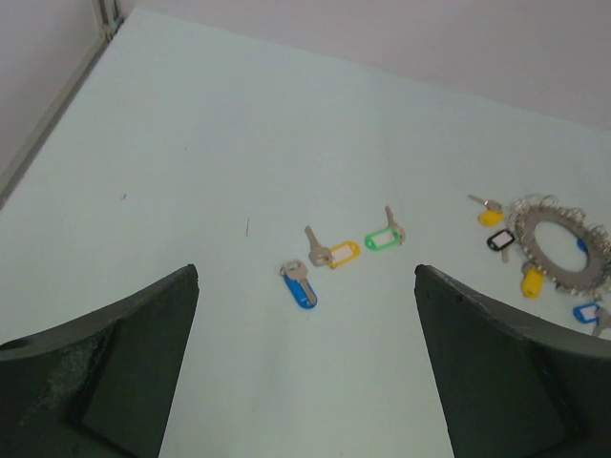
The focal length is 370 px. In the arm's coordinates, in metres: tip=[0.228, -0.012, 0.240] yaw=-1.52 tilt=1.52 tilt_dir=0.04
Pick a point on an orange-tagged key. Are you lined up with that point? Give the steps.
Orange-tagged key: pixel (333, 255)
Spot straight below the gripper: (248, 402)
Error right in the image ≈ 0.082 m
Error up in the image ≈ 0.161 m
Image right, in the arm's axes = (cos(yaw), sin(yaw)) = (cos(-1.52), sin(-1.52)) = (0.051, -0.999)
Image up, in the arm's axes = (-sin(yaw), cos(yaw)) = (0.999, 0.051)
Move = error right * image right + error up * image up = 0.082 * (0.051, -0.999) + 0.161 * (0.999, 0.051) = (0.165, -0.074) m
Target = tip + move = (0.228, -0.012) + (0.165, -0.074) = (0.393, -0.086) m
Length of the move = sqrt(0.165^2 + (-0.074)^2) = 0.181 m
Lined up (within 0.02 m)? 0.181 >= 0.02, so no
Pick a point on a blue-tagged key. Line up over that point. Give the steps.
Blue-tagged key: pixel (301, 284)
Spot straight below the gripper: (248, 402)
Error right in the image ≈ 0.044 m
Error up in the image ≈ 0.118 m
Image right, in the arm's axes = (cos(yaw), sin(yaw)) = (cos(-1.52), sin(-1.52)) = (0.051, -0.999)
Image up, in the arm's axes = (-sin(yaw), cos(yaw)) = (0.999, 0.051)
Move = error right * image right + error up * image up = 0.044 * (0.051, -0.999) + 0.118 * (0.999, 0.051) = (0.120, -0.038) m
Target = tip + move = (0.228, -0.012) + (0.120, -0.038) = (0.348, -0.050) m
Length of the move = sqrt(0.120^2 + (-0.038)^2) = 0.126 m
Lined up already (within 0.02 m)? 0.126 >= 0.02, so no
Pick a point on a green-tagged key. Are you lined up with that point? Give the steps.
Green-tagged key: pixel (384, 236)
Spot straight below the gripper: (248, 402)
Error right in the image ≈ 0.148 m
Error up in the image ≈ 0.197 m
Image right, in the arm's axes = (cos(yaw), sin(yaw)) = (cos(-1.52), sin(-1.52)) = (0.051, -0.999)
Image up, in the arm's axes = (-sin(yaw), cos(yaw)) = (0.999, 0.051)
Move = error right * image right + error up * image up = 0.148 * (0.051, -0.999) + 0.197 * (0.999, 0.051) = (0.204, -0.138) m
Target = tip + move = (0.228, -0.012) + (0.204, -0.138) = (0.432, -0.150) m
Length of the move = sqrt(0.204^2 + (-0.138)^2) = 0.246 m
Lined up (within 0.02 m)? 0.246 >= 0.02, so no
